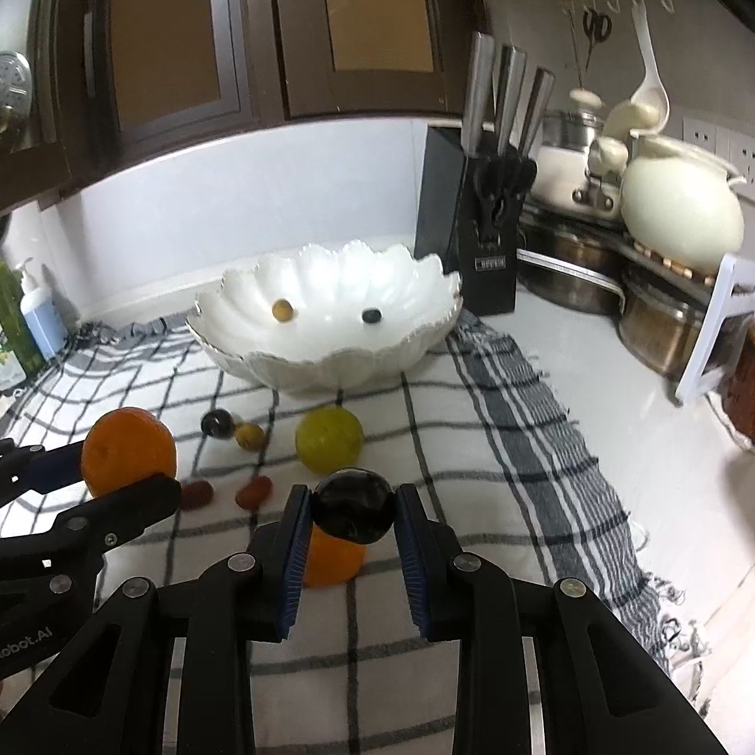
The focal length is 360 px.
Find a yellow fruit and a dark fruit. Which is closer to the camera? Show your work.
Yellow fruit: pixel (329, 434), depth ≈ 23.3 cm
Dark fruit: pixel (352, 505), depth ≈ 11.3 cm
Compare the depths: 11.3 < 23.3
Answer: dark fruit
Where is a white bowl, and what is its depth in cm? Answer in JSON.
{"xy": [323, 279], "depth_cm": 46.0}
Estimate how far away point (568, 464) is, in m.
0.23
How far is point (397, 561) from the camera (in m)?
0.20
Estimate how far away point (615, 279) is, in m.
0.35
